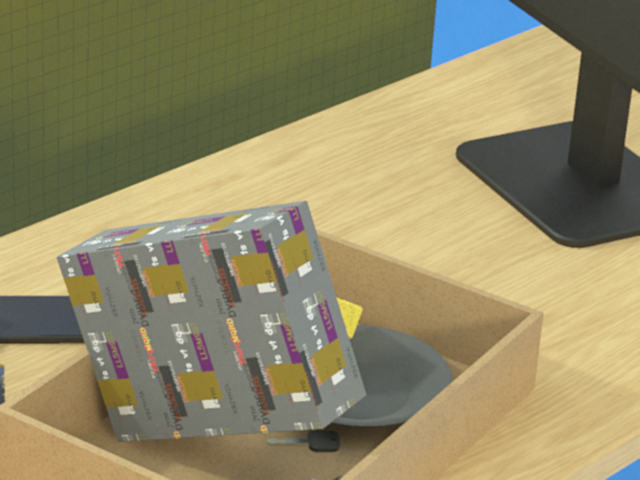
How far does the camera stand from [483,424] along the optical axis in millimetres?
1754

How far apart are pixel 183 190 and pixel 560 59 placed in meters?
0.53

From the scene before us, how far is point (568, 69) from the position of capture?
7.839ft

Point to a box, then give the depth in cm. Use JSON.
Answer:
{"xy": [213, 325], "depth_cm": 161.8}

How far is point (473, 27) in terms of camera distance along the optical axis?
4.22m

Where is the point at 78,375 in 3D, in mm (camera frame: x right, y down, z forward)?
(-187, 105, 1695)

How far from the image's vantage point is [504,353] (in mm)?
1744

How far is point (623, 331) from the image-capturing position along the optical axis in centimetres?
191.5

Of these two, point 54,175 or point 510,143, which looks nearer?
point 510,143

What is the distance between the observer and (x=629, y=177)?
215.1cm

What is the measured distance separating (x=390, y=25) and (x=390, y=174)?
62.1cm

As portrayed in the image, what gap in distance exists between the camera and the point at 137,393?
1685mm

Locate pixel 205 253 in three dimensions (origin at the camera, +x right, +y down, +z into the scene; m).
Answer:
(-0.084, 0.010, 1.597)

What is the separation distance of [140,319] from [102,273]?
0.05 metres

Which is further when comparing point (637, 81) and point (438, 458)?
point (637, 81)

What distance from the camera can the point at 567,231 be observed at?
6.717 feet

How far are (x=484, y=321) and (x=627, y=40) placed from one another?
0.35 metres

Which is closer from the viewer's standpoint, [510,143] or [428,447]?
[428,447]
